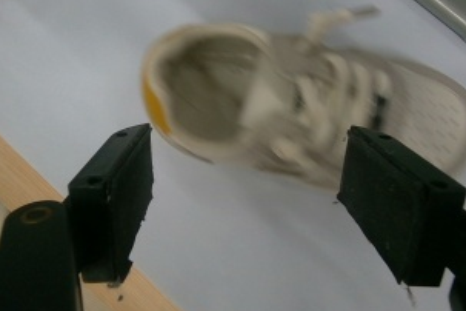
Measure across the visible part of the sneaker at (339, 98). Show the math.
True size ≈ 14.2 cm
Endpoints: (152, 117), (461, 86)
Apparent size = √((461 − 152)² + (117 − 86)²) = 311 px
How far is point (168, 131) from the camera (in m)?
0.14
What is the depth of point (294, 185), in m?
0.19
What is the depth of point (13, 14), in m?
0.21
